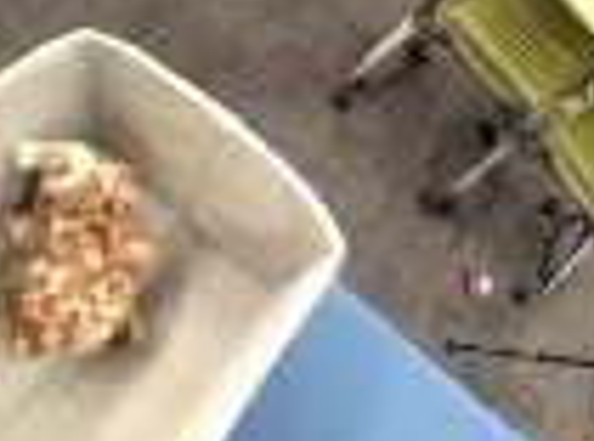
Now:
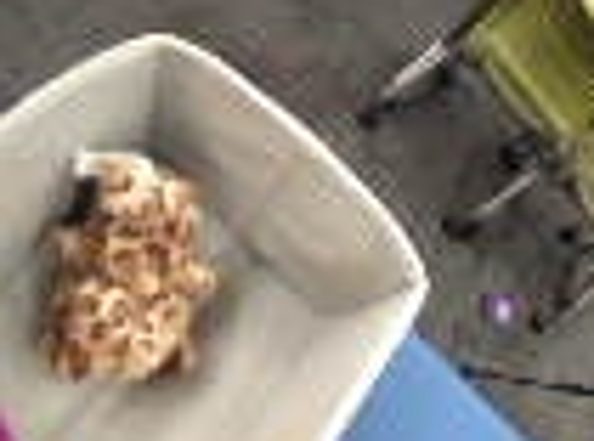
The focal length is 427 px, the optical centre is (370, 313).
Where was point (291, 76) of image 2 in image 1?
[255, 62]
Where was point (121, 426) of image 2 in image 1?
[77, 398]
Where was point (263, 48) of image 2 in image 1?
[226, 35]
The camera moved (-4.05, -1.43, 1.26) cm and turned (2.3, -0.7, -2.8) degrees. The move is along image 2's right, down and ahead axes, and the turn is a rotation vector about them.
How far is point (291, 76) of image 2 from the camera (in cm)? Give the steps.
In image 1: (255, 62)
Lens distortion: too large to triangulate
Estimated depth ≈ 119.7 cm
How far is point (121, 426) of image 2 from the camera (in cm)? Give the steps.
In image 1: (77, 398)
Lens distortion: too large to triangulate
Estimated depth ≈ 21.8 cm
